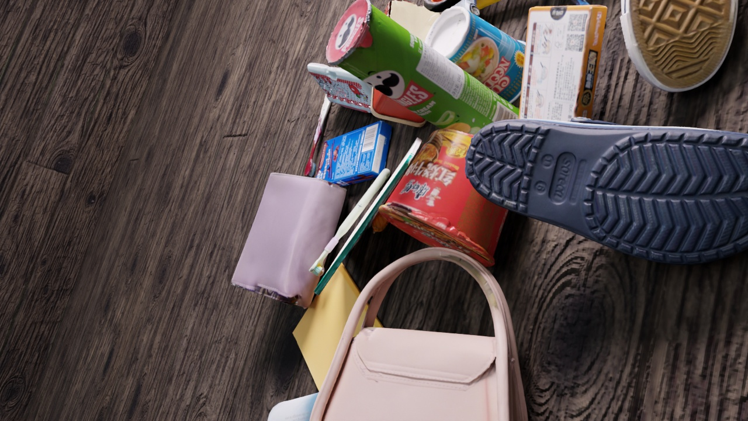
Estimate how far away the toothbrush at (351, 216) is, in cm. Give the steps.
Edge pixels: (388, 169), (313, 274)
Physical span across the line of sight ≈ 19.0 cm
Span in pixels = sqrt((388 - 313)^2 + (274 - 169)^2) = 129 px
Focal length ≈ 540 px
Distance = focal length * physical span / span in pixels = 540 * 19.0 / 129 = 79.5 cm
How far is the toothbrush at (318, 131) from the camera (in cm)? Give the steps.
Edge pixels: (328, 99), (308, 176)
Physical span across the line of sight ≈ 14.7 cm
Span in pixels = sqrt((328 - 308)^2 + (176 - 99)^2) = 80 px
Distance = focal length * physical span / span in pixels = 540 * 14.7 / 80 = 99.2 cm
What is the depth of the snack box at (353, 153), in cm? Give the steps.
Edge pixels: (316, 175), (389, 147)
Physical span across the line of sight ≈ 12.6 cm
Span in pixels = sqrt((389 - 316)^2 + (175 - 147)^2) = 78 px
Distance = focal length * physical span / span in pixels = 540 * 12.6 / 78 = 87.2 cm
